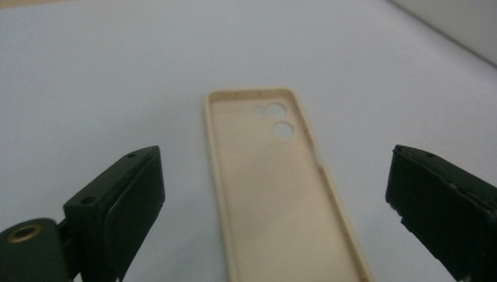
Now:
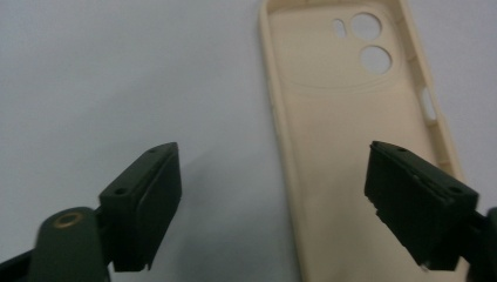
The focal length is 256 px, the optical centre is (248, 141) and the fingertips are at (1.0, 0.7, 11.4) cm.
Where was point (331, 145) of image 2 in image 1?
[252, 184]
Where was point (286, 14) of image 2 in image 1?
[223, 103]
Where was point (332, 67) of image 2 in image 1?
[253, 134]
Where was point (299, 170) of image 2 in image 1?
[228, 201]
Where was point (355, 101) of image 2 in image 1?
[270, 155]
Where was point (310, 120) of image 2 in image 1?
[237, 167]
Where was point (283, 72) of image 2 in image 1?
[218, 137]
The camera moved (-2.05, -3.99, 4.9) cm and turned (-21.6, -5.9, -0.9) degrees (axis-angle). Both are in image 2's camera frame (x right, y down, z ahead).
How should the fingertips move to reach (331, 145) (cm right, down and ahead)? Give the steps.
Match in image 1: (252, 184)
Lens distortion: small
Corrected for the turn = (252, 184) rotated by (21.6, 5.9, 0.9) degrees = (279, 86)
Shift in y = 86 - 145 = -59 px
Pixels from centre = 86 - 141 = -55 px
Depth = (focal length × move down - pixels from centre × move ahead) / shift = (256 × (-3.99) - (-55) × 4.9) / (-59) = (-1021.44 - (-269.5)) / (-59) = -751.94 / (-59) = 12.7 cm
Right of the camera = (x - centre x) × depth / focal length = (331 - 248) × 12.7 / 256 = 4.1 cm
Down from the camera = (y - centre y) × depth / focal length = (145 - 141) × 12.7 / 256 = 0.2 cm
From the fingertips = (right, down, depth) - fingertips = (4.1, 0.2, 12.7) - (1.0, 0.7, 11.4) = (3.1, -0.5, 1.3) cm
Between the fingers? maybe
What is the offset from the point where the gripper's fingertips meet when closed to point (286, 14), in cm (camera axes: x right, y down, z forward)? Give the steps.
Match in image 1: (223, 103)
Lens distortion: small
Corrected for the turn = (223, 103) rotated by (21.6, 5.9, 0.9) degrees = (250, -7)
Shift in x = 250 - 286 = -36 px
Pixels from centre = 250 - 248 = 2 px
Depth = (focal length × move right - pixels from centre × move ahead) / shift = (256 × (-2.05) - 2 × 4.9) / (-36) = (-524.8 - 9.8) / (-36) = -534.6 / (-36) = 14.9 cm
Right of the camera = (x - centre x) × depth / focal length = (286 - 248) × 14.9 / 256 = 2.2 cm
Down from the camera = (y - centre y) × depth / focal length = (14 - 141) × 14.9 / 256 = -7.4 cm
From the fingertips = (right, down, depth) - fingertips = (2.2, -7.4, 14.9) - (1.0, 0.7, 11.4) = (1.2, -8.1, 3.5) cm
Between the fingers? no
